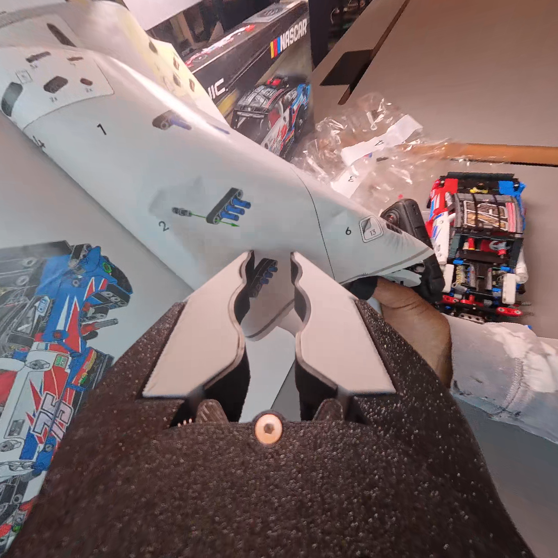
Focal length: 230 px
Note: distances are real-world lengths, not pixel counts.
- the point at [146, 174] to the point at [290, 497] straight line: 15.1cm
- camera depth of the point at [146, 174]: 13.0cm
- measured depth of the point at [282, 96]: 40.9cm
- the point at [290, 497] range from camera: 4.2cm
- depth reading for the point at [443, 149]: 44.0cm
